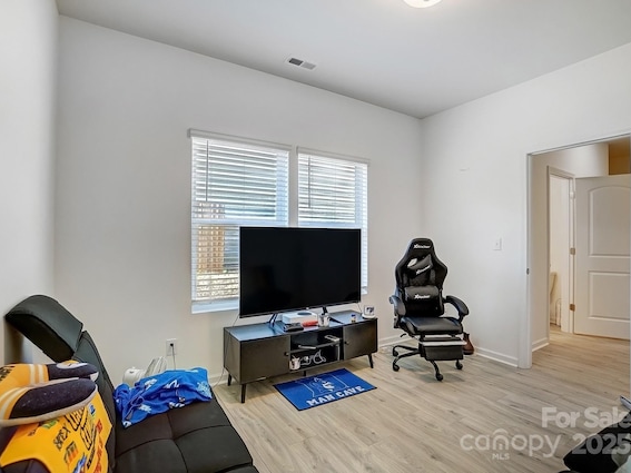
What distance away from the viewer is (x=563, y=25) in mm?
2492

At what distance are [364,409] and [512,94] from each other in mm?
3510

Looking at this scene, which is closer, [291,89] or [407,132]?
[291,89]

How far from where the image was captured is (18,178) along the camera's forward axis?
4.51ft

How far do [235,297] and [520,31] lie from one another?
127 inches

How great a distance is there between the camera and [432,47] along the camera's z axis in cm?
275

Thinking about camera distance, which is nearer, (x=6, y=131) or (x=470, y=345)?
(x=6, y=131)

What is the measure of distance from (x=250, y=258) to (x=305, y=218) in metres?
0.88

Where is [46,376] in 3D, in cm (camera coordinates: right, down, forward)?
(-95, 49, 107)

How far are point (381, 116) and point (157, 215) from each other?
291 cm

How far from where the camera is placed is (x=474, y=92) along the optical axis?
144 inches

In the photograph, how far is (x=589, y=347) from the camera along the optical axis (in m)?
4.07

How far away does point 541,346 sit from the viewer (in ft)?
13.4

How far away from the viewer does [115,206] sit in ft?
7.83

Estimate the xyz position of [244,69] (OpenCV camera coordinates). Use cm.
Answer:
(-69, -159, 299)

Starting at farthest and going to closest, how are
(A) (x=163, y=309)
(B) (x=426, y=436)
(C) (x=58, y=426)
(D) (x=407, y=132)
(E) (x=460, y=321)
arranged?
(D) (x=407, y=132) > (E) (x=460, y=321) > (A) (x=163, y=309) > (B) (x=426, y=436) > (C) (x=58, y=426)

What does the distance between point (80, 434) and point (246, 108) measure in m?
2.75

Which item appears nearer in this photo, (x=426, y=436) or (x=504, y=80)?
(x=426, y=436)

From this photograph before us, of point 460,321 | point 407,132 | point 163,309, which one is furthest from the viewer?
point 407,132

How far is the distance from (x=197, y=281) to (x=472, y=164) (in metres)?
3.38

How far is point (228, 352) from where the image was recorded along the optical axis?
2.72 meters

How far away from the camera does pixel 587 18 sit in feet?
7.92

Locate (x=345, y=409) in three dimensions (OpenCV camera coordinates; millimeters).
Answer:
(227, 1343, 2477)
